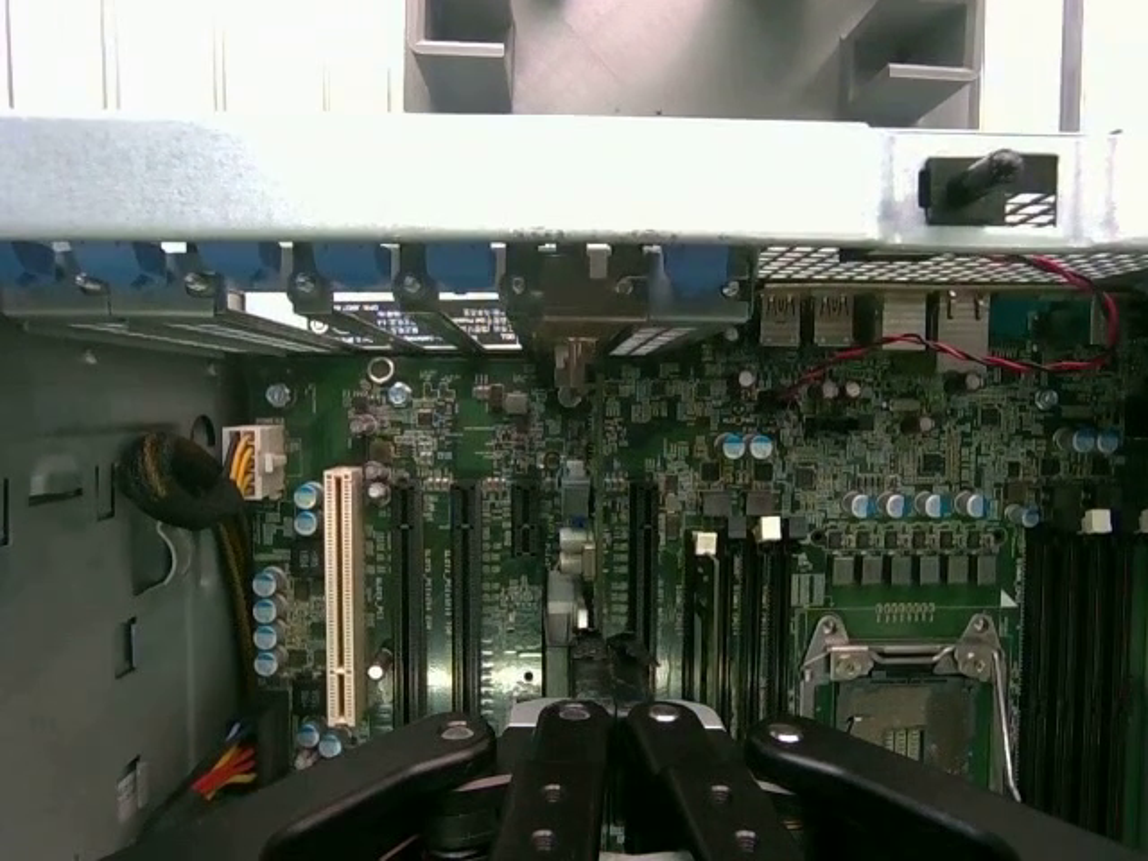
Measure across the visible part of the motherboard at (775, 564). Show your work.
Physical span ≈ 31.3 cm
Edges: (253, 529), (1132, 588)
Apparent span = √((1132 - 253)² + (588 - 529)²) = 881 px
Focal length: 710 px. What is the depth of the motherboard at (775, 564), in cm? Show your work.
Depth = focal length · physical span / apparent span = 710 · 31.3 / 881 = 25.2 cm
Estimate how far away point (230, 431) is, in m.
0.22
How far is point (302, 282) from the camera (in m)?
0.13
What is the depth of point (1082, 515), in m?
0.24
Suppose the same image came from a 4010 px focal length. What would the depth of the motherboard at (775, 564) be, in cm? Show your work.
Depth = focal length · physical span / apparent span = 4010 · 31.3 / 881 = 142.5 cm
